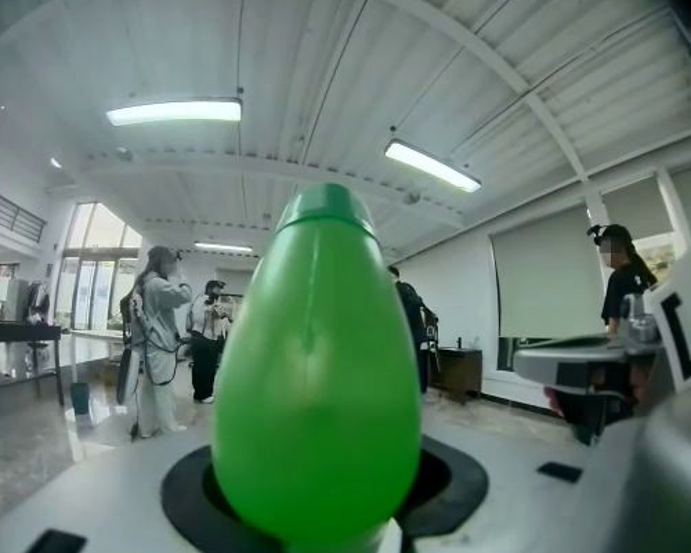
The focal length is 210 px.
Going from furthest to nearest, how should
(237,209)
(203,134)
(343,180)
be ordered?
(237,209) → (343,180) → (203,134)

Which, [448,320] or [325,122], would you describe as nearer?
[325,122]

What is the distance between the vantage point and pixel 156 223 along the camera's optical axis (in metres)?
3.088

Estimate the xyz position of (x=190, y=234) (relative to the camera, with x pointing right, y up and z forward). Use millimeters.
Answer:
(-2945, 904, 3395)

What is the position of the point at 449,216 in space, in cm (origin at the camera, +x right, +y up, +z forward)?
(155.9, 92.1, 300.5)

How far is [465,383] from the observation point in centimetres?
253.5

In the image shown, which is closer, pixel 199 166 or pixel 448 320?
pixel 199 166

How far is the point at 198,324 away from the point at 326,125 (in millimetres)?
2495

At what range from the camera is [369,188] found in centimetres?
253.1

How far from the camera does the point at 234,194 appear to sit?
2706mm

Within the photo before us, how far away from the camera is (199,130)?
5.259 feet

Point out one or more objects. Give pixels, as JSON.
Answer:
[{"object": "bottle", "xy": [317, 408]}]

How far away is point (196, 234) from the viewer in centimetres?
344.5

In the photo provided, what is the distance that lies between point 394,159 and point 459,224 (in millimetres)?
1560

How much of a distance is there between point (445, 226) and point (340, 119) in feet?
8.249

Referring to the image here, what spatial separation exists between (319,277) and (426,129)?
230.8 centimetres

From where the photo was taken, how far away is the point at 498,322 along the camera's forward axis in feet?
8.731

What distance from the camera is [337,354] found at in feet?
0.232
